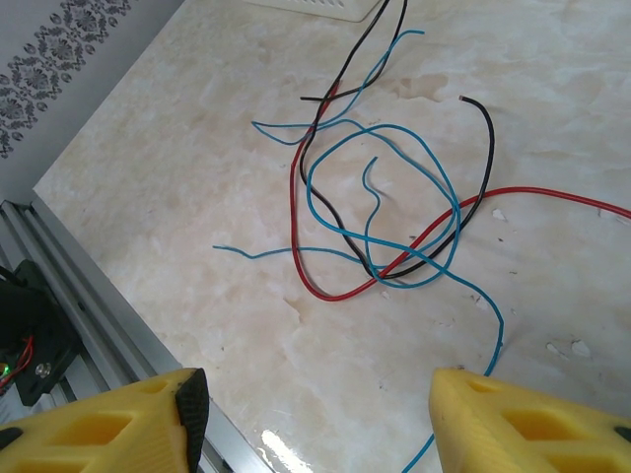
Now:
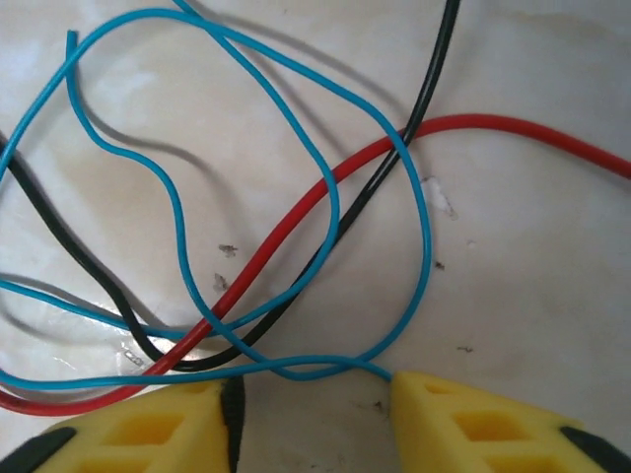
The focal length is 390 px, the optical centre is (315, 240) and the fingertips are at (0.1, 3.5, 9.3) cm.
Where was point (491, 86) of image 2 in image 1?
[522, 177]
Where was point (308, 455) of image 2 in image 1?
[437, 318]
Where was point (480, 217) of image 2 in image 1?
[519, 221]
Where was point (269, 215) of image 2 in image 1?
[427, 223]
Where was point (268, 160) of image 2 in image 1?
[431, 206]
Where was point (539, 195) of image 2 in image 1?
[546, 213]
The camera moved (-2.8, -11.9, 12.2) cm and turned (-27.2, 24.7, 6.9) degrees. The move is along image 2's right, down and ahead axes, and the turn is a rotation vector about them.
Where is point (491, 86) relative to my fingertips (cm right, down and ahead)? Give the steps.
Match in image 1: (522, 177)
Lens distortion: small
With the camera's turn undone = (522, 177) rotated by (27.2, -24.7, -6.9) degrees = (335, -43)
Parallax in x = 335 - 491 = -156 px
Pixels from centre = 335 - 315 = 20 px
Depth = (focal length × move right - pixels from centre × move ahead) / parallax = (390 × (-2.8) - 20 × 12.2) / (-156) = (-1092 - 244) / (-156) = -1336 / (-156) = 8.6 cm
Right of the camera = (x - centre x) × depth / focal length = (491 - 315) × 8.6 / 390 = 3.9 cm
Down from the camera = (y - centre y) × depth / focal length = (86 - 240) × 8.6 / 390 = -3.4 cm
From the fingertips = (right, down, depth) - fingertips = (3.9, -3.4, 8.6) - (0.1, 3.5, 9.3) = (3.8, -6.9, -0.7) cm
If I closed now, would that point be between the fingertips? no
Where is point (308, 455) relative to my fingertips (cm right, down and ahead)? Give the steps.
Match in image 1: (437, 318)
Lens distortion: small
With the camera's turn undone = (437, 318) rotated by (27.2, -24.7, -6.9) degrees = (260, 122)
Parallax in y = 122 - 455 = -333 px
Pixels from centre = 122 - 240 = -118 px
Depth = (focal length × move down - pixels from centre × move ahead) / parallax = (390 × (-11.9) - (-118) × 12.2) / (-333) = (-4641 - (-1439.6)) / (-333) = -3201.4 / (-333) = 9.6 cm
Right of the camera = (x - centre x) × depth / focal length = (308 - 315) × 9.6 / 390 = -0.2 cm
Down from the camera = (y - centre y) × depth / focal length = (455 - 240) × 9.6 / 390 = 5.3 cm
From the fingertips = (right, down, depth) - fingertips = (-0.2, 5.3, 9.6) - (0.1, 3.5, 9.3) = (-0.3, 1.8, 0.3) cm
If I closed now, would that point be between the fingertips? maybe
